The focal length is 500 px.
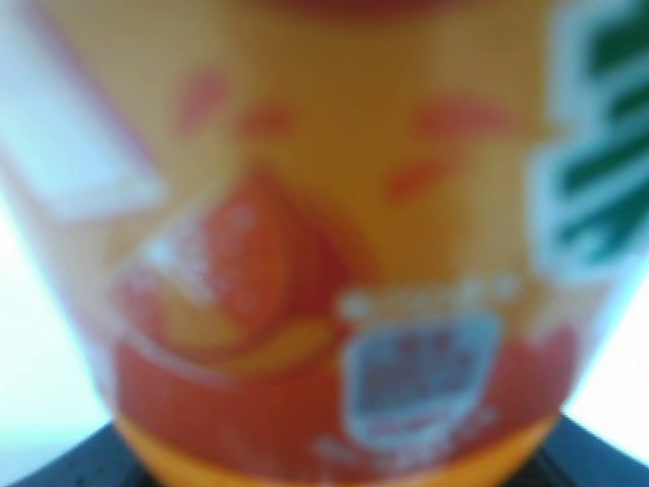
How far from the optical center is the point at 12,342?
0.557ft

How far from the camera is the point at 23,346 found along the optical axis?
6.62 inches

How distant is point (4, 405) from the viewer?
154mm

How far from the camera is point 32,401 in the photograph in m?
0.154

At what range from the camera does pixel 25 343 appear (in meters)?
0.169

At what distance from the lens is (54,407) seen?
5.99 inches
